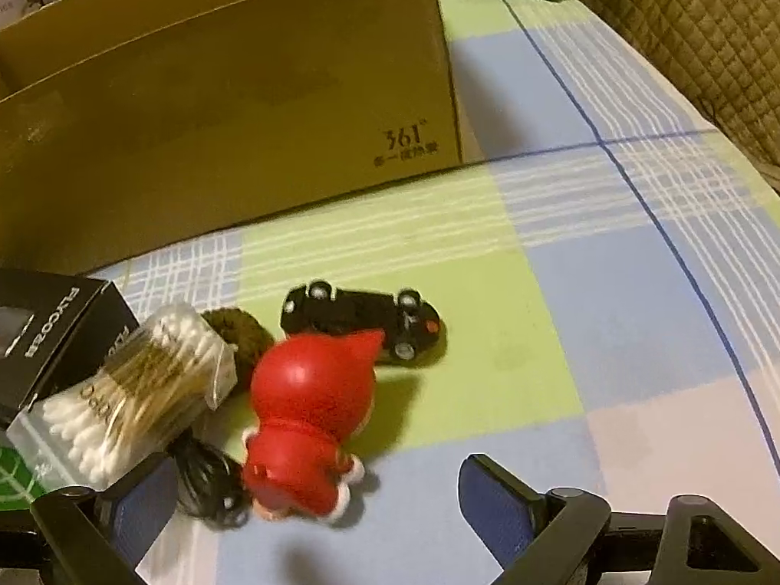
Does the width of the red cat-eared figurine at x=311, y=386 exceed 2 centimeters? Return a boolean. true
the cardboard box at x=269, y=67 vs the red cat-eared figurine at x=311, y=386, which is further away the cardboard box
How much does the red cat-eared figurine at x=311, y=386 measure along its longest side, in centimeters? 6.3 centimeters
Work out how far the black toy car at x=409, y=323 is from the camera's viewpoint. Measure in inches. 9.2 inches
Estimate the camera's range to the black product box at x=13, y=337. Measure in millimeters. 256 millimeters
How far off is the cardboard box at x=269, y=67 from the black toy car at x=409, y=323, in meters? 0.139 meters
